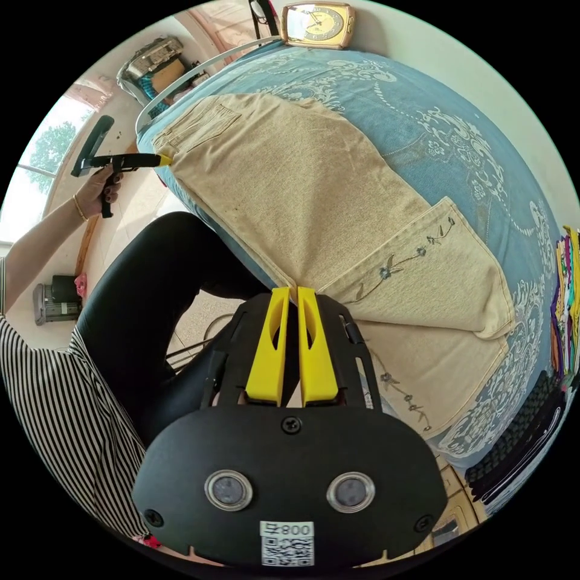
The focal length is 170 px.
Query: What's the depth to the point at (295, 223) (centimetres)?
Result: 20.0 cm
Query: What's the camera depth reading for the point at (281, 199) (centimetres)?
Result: 20.4 cm
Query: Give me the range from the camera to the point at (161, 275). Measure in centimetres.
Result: 20.4 cm
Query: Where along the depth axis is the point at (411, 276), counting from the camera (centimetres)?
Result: 17.3 cm
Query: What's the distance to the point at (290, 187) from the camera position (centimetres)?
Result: 20.1 cm
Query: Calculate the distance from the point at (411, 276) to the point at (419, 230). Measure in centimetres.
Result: 6.3 cm
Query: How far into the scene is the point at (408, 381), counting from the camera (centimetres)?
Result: 17.1 cm
